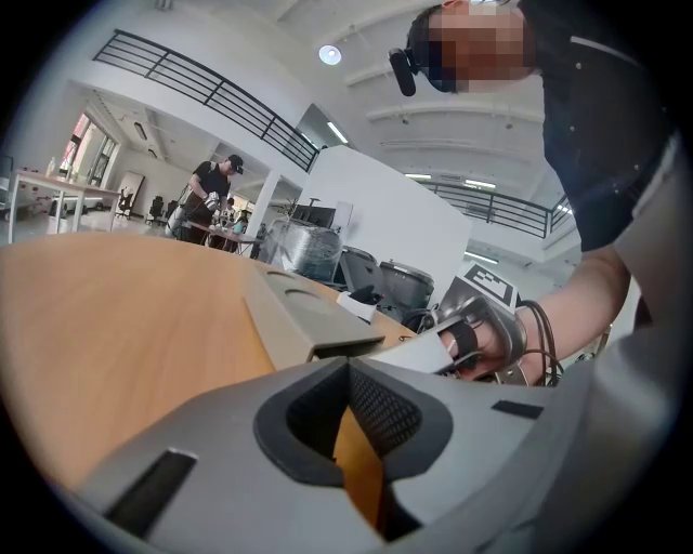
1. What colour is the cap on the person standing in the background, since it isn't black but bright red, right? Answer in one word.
Black
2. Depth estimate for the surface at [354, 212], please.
3.56 meters
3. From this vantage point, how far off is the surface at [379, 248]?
3.11 meters
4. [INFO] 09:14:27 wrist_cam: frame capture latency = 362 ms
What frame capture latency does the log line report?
The log line reports a frame capture latency of 362 ms.
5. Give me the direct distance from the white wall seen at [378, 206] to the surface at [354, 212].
0.58 meters
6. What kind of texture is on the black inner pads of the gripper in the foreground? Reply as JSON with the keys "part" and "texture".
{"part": "black inner gripper pads", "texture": "raised grid-like pattern"}
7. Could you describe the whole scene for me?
A fisheye view shows a grey gripper with black pads in front of a wooden tabletop, with a person in a dark shirt leaning in on the right, their face blurred out. Behind them is a bright, high-ceilinged white room with an upper level behind railings. Another person in dark clothes and a cap stands near a table in the background.
